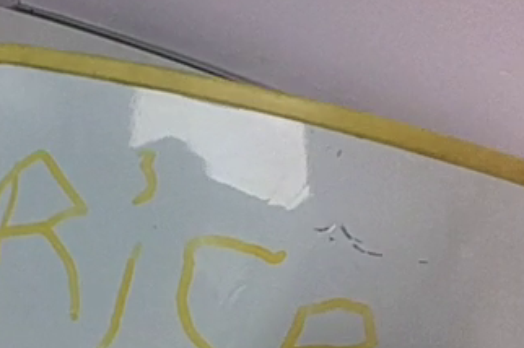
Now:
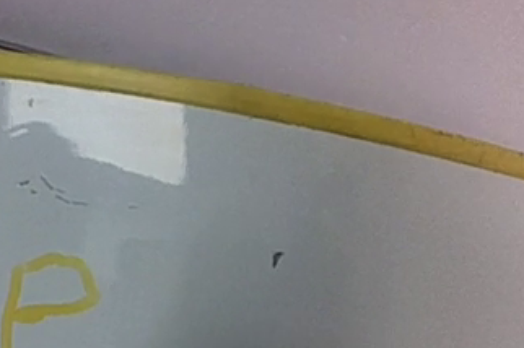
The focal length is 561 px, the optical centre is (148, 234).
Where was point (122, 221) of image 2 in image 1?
[412, 275]
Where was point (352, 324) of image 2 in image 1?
out of view
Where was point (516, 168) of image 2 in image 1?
out of view
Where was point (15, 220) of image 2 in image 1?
[308, 264]
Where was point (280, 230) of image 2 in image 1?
out of view
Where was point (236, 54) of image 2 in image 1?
[396, 84]
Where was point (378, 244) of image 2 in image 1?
out of view
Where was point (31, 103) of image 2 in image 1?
[339, 154]
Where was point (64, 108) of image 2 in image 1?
[371, 162]
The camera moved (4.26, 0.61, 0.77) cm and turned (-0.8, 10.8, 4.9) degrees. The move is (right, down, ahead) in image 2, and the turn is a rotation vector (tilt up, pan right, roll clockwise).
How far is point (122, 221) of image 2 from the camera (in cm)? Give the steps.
In image 1: (412, 275)
Lens distortion: too large to triangulate
Depth by eye ≈ 11.9 cm
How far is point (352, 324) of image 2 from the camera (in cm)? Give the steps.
In image 1: out of view, so can't triangulate
Depth by eye ≈ 11.7 cm
